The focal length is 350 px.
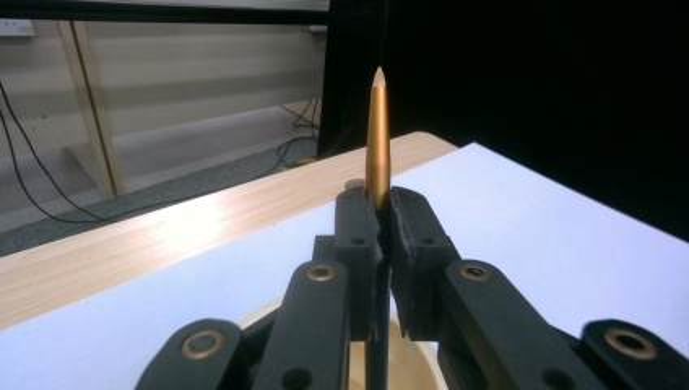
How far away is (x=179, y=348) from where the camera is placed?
0.180ft

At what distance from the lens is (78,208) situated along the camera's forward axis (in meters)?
1.256

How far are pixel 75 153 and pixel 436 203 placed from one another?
1.391 m

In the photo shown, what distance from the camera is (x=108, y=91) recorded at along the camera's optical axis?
114.3 centimetres

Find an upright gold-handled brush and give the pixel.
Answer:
(377, 138)

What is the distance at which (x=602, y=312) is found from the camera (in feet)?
1.029

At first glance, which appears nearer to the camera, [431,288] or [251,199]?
[431,288]

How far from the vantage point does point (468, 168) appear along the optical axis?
51.1 centimetres

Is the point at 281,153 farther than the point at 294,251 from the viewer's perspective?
Yes

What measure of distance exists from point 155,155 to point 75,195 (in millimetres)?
321

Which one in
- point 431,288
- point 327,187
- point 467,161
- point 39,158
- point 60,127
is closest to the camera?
point 431,288

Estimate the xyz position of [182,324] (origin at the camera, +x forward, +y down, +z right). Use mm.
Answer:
(240, 89, -111)

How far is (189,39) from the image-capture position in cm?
125.8

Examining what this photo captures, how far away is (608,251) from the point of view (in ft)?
1.295

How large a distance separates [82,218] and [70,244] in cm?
115.6

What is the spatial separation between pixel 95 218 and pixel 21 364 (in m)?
1.263

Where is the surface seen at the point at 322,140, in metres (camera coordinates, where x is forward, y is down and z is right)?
(1.460, -0.225, -0.092)

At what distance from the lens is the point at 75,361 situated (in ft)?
0.685
